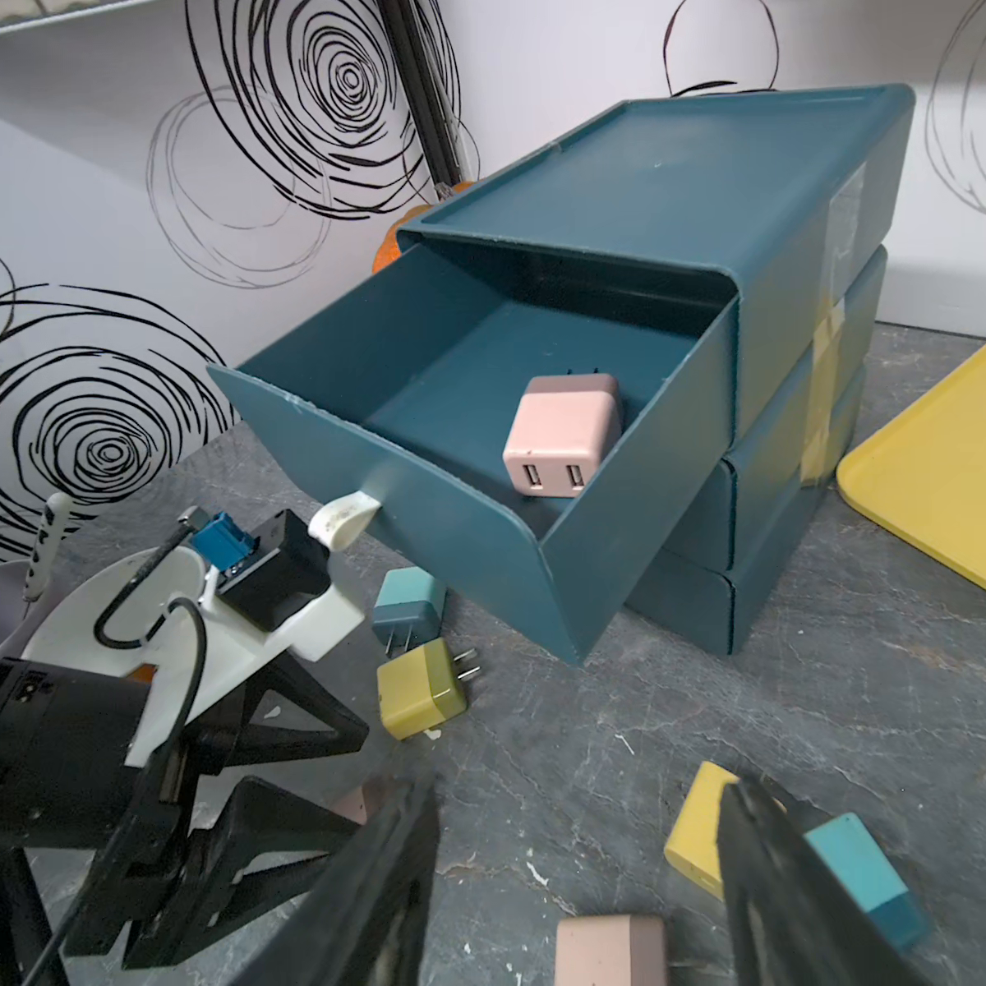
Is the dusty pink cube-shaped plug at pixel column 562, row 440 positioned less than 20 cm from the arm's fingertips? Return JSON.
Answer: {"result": true}
